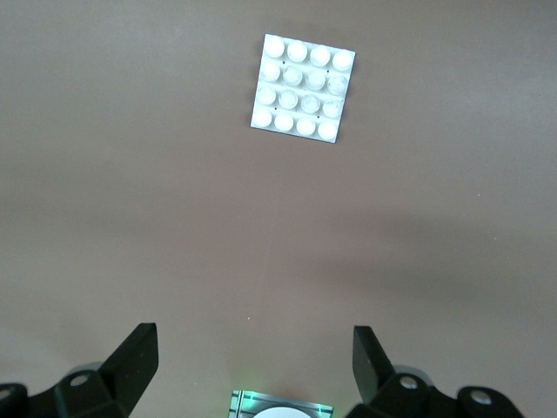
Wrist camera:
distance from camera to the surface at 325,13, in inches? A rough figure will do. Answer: Approx. 18 in.
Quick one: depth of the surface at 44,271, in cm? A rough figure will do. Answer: Approx. 58 cm.
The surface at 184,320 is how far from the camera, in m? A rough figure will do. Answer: Approx. 0.60 m.
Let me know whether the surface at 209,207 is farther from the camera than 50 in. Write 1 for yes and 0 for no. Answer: 0
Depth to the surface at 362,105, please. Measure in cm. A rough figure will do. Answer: Approx. 49 cm.
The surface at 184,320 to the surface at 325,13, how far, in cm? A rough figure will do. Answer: Approx. 54 cm.
